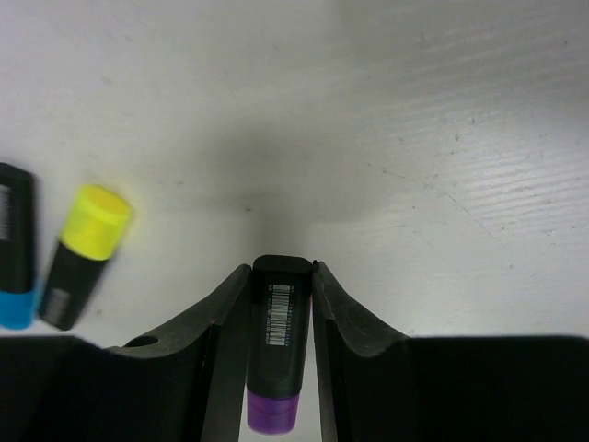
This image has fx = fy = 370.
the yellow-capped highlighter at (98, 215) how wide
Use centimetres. About 2.5 centimetres.
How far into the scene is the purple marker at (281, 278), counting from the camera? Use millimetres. Roughly 139 millimetres from the viewpoint.
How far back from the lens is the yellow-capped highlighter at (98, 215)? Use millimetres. Depth: 172 millimetres.
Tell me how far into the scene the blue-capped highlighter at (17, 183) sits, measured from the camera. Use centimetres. Looks like 17.6 centimetres.
